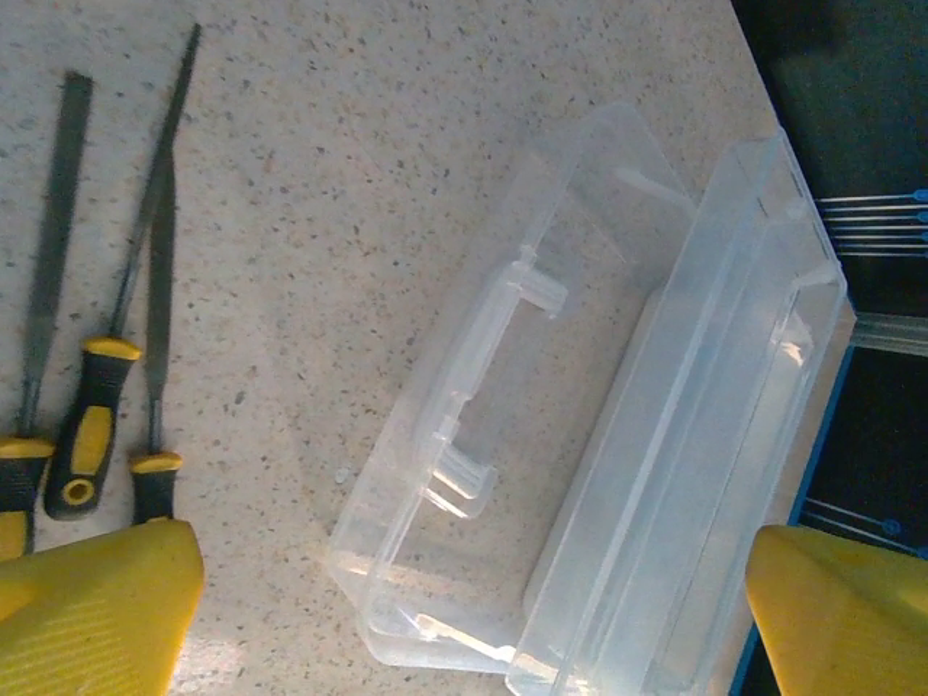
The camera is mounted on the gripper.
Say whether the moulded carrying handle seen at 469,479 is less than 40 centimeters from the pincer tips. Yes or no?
Yes

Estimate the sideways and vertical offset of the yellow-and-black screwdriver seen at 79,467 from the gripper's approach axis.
Left 12.6 centimeters; down 4.3 centimeters

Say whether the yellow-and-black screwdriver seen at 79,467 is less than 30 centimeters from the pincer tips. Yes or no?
Yes

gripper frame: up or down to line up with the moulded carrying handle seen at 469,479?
Down

